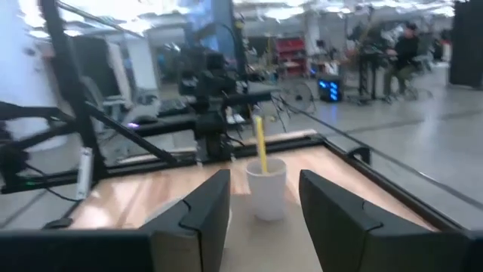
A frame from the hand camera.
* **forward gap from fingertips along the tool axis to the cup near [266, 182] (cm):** 29
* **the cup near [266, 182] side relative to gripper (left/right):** right
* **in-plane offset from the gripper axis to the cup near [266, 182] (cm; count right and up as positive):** [3, -17]
